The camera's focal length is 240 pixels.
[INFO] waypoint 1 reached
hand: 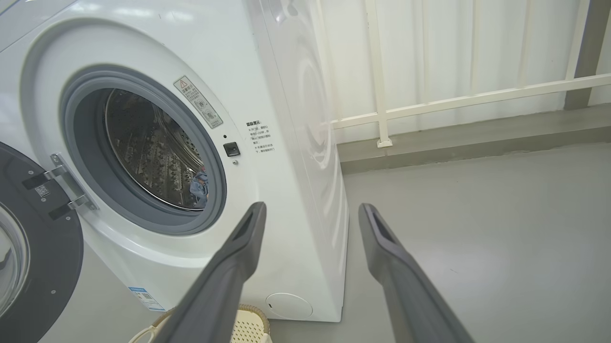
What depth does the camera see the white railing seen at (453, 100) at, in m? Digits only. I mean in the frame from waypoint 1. 1.020
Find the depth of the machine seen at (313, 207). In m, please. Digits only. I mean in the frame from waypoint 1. 0.409
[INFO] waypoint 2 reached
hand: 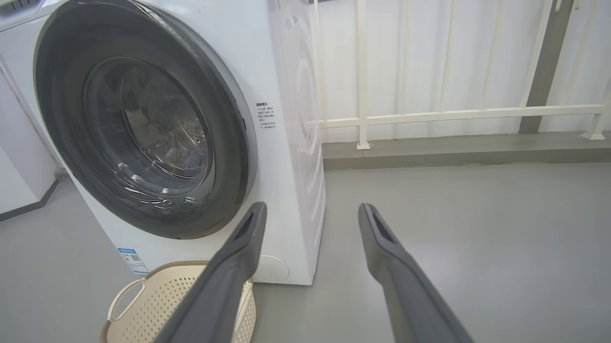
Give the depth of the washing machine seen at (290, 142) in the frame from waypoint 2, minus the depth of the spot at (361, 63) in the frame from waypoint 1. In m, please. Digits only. -0.585
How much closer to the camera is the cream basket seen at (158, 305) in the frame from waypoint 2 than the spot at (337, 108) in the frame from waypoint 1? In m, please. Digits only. 0.572
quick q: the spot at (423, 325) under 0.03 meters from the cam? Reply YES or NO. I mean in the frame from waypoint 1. NO.
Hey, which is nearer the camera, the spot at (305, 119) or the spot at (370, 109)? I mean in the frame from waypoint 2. spot at (305, 119)
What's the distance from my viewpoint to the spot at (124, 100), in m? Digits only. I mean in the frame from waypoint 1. 0.497
